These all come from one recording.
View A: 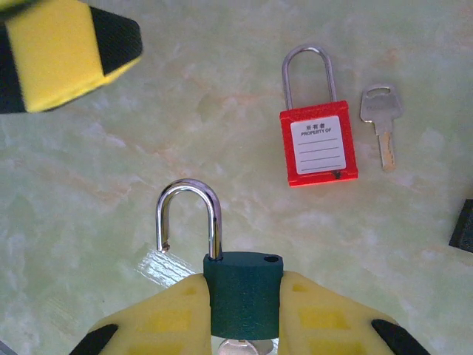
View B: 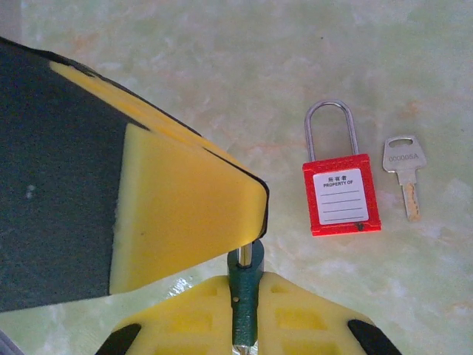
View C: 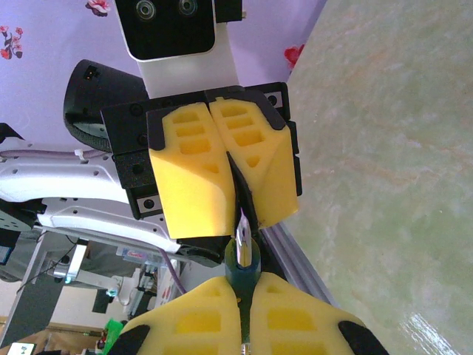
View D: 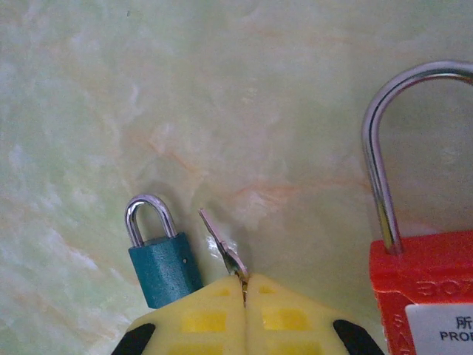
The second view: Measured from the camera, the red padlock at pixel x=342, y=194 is one hundred sixty-eight millimetres away.
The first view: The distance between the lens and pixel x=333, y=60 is one hundred eighty-three millimetres.
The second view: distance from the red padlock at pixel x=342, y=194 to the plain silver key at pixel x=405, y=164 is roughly forty-six millimetres
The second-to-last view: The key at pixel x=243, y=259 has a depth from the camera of eighty millimetres.
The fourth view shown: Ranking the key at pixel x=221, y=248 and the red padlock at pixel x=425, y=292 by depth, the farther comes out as the key.
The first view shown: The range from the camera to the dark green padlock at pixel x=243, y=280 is eighty-four millimetres.
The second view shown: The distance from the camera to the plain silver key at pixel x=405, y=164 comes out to one hundred seventy-five millimetres.
